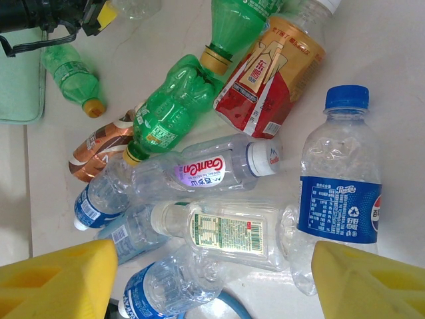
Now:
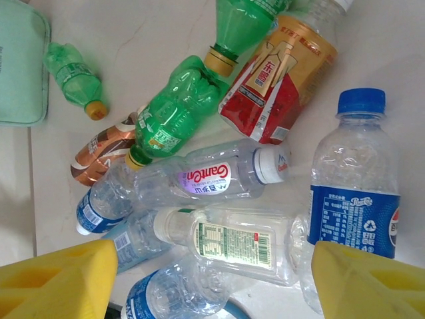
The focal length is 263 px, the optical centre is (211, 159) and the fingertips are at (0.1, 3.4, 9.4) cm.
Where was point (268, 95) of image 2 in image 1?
[261, 92]
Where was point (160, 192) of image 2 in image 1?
[157, 186]
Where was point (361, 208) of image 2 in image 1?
[346, 196]
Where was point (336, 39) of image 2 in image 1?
[324, 40]
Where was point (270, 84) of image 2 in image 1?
[262, 81]
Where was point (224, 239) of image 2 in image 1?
[219, 228]
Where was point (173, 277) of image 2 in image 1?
[169, 268]
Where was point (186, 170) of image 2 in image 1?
[182, 164]
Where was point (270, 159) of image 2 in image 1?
[263, 152]
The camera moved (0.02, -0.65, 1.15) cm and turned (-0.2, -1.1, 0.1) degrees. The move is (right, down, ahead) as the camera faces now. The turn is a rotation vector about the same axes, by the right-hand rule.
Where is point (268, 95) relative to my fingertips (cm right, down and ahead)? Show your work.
Same point in image 1: (261, 92)
Lens distortion: small
Corrected for the turn = (261, 92) rotated by (0.2, 1.1, -0.1) degrees = (266, 91)
Disparity in y = 91 - 95 = -4 px, too small to triangulate
Depth by eye: about 20.1 cm
Right of the camera = (x - centre x) * depth / focal length = (268 - 211) * 20.1 / 263 = 4.4 cm
Down from the camera = (y - centre y) * depth / focal length = (95 - 159) * 20.1 / 263 = -4.9 cm
From the fingertips = (right, down, depth) - fingertips = (4.4, -4.9, 20.1) - (0.1, 3.4, 9.4) = (4.3, -8.3, 10.7) cm
Would closing now pinch that exact spot? no
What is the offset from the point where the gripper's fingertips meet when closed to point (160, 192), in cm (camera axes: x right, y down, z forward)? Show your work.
Same point in image 1: (157, 186)
Lens distortion: small
Corrected for the turn = (157, 186) rotated by (0.2, 1.1, -0.1) degrees = (162, 185)
Disparity in y = 185 - 192 = -7 px, too small to triangulate
Depth by eye: about 28.6 cm
Right of the camera = (x - centre x) * depth / focal length = (160 - 211) * 28.6 / 263 = -5.5 cm
Down from the camera = (y - centre y) * depth / focal length = (192 - 159) * 28.6 / 263 = 3.6 cm
From the fingertips = (right, down, depth) - fingertips = (-5.5, 3.6, 28.6) - (0.1, 3.4, 9.4) = (-5.6, 0.2, 19.2) cm
Would closing now pinch that exact spot? no
